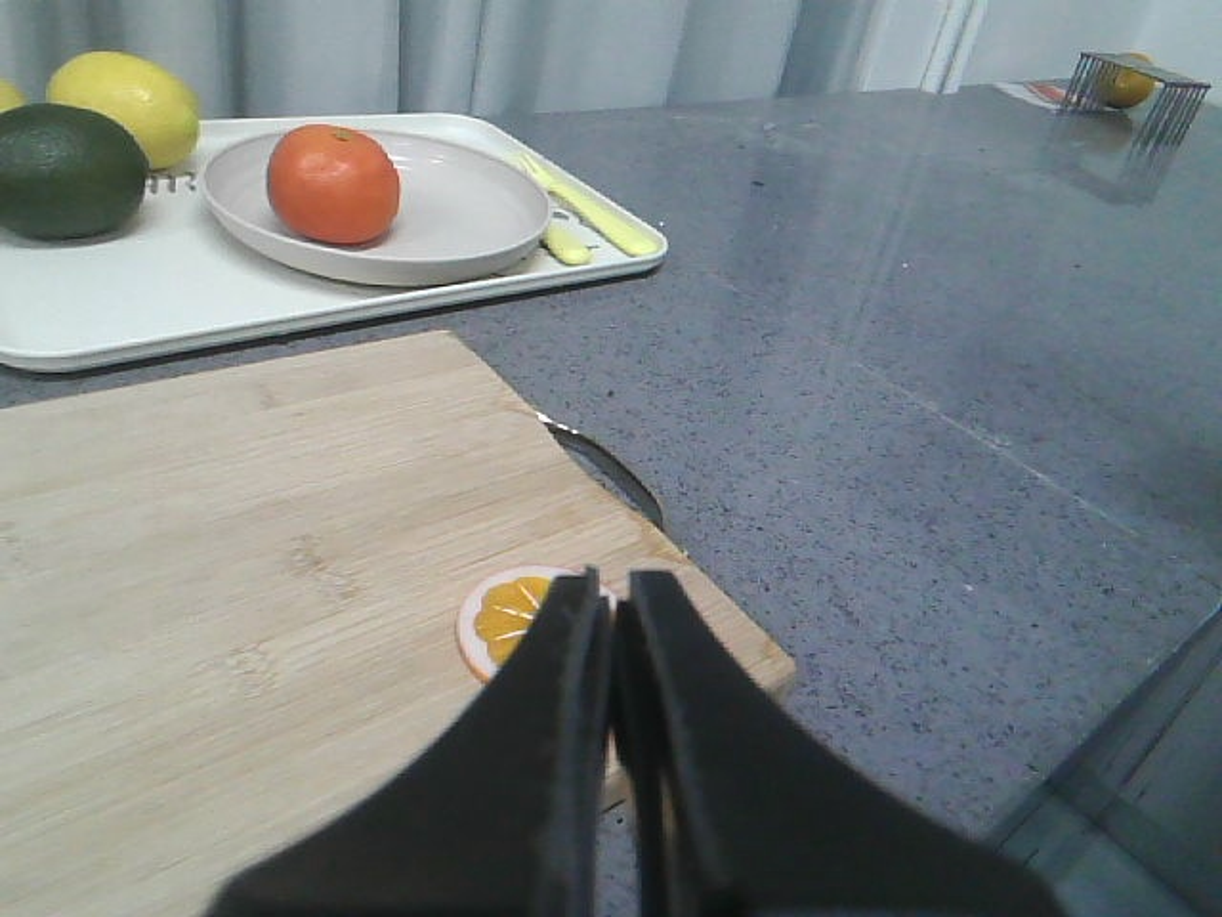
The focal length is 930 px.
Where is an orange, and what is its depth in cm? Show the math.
Location: (333, 180)
Opposite edges: (268, 184), (398, 184)
Span in the image = 398 - 268 = 130 px
True span: about 6.7 cm
Distance from the camera = focal length * true span / span in the image = 930 * 6.7 / 130 = 47.9 cm
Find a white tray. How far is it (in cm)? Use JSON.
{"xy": [172, 285], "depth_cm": 46.8}
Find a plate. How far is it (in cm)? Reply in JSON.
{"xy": [472, 218], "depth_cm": 60.3}
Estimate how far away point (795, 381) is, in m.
0.506
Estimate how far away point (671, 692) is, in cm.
8.8
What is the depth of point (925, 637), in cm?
35.6
